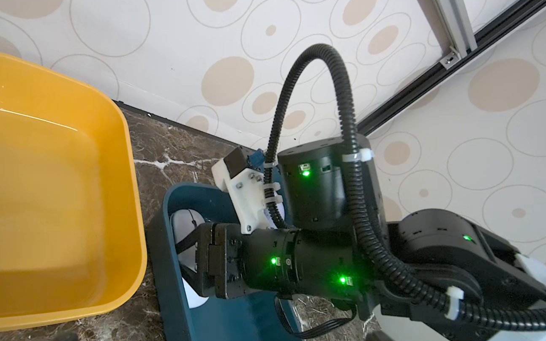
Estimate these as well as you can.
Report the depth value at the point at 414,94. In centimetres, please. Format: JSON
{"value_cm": 76.9}
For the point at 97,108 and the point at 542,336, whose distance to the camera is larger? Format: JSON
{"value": "point at 97,108"}
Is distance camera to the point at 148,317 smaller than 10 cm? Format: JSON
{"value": false}
